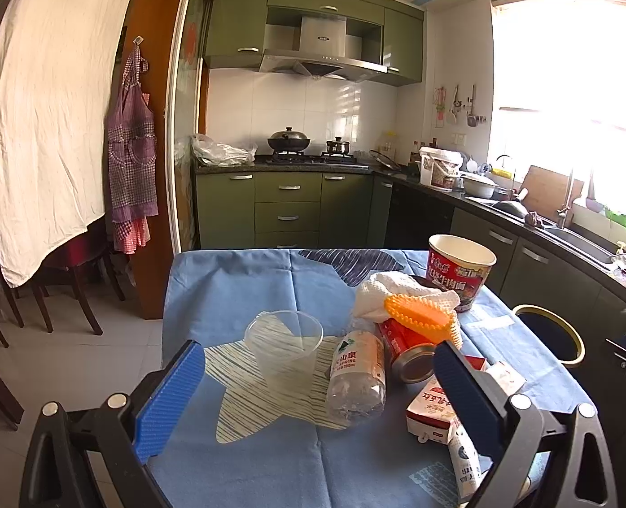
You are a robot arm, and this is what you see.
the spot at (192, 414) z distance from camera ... 241 millimeters
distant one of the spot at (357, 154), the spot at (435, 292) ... the spot at (357, 154)
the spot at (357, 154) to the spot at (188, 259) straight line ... 2173 millimeters
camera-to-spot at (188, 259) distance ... 548 millimeters
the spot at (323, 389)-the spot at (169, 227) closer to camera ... the spot at (323, 389)
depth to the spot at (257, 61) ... 1728 millimeters
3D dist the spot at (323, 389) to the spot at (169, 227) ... 1202 millimeters
